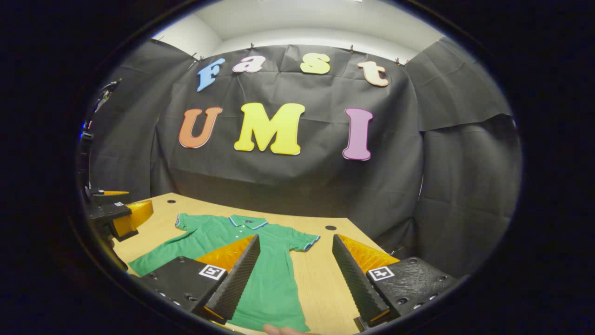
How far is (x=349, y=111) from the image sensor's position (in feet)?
2.22

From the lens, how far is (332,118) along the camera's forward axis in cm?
72.8

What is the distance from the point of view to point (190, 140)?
0.73 metres

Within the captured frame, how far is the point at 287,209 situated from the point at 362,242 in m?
0.43

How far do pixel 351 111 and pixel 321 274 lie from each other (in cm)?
79.0

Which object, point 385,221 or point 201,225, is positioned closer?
point 201,225

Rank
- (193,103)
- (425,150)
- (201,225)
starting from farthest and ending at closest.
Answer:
(193,103), (425,150), (201,225)

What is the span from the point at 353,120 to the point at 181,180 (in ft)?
3.51

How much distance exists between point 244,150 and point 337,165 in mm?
479

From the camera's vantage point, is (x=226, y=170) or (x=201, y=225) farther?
(x=226, y=170)

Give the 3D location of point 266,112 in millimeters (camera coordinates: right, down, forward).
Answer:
(-178, -370, 748)

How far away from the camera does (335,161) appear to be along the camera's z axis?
709mm

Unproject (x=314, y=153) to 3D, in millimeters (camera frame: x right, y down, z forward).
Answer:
(78, -102, 719)

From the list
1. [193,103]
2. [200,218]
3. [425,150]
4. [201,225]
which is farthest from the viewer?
[193,103]

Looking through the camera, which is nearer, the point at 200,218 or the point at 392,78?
the point at 200,218

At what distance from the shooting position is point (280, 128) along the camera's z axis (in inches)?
29.02

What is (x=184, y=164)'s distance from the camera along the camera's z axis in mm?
715

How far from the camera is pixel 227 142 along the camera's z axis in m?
0.73

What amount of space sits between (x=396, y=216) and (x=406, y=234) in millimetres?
175

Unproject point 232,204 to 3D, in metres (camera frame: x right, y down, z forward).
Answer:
(-0.371, 0.207, 0.753)

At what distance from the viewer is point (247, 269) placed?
0.311ft

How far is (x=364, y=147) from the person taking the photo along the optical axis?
2.244 feet

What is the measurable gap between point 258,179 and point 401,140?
32.64 inches
